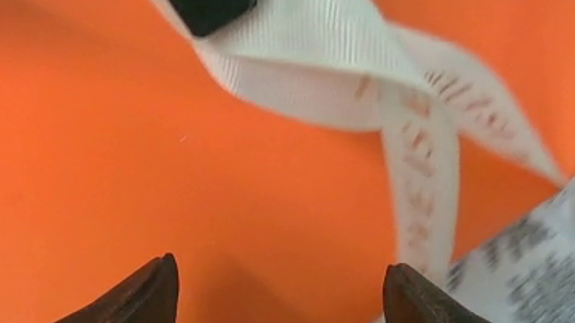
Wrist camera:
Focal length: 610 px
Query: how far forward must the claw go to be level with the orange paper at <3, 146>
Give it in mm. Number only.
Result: 46
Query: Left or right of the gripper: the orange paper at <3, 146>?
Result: left
